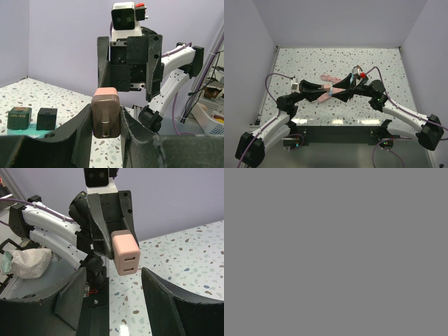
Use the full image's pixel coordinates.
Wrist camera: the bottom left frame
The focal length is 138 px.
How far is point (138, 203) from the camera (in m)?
0.66
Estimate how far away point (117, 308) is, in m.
0.47
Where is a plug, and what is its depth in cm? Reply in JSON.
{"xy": [125, 253], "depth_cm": 14.8}
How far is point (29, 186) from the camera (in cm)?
59.6
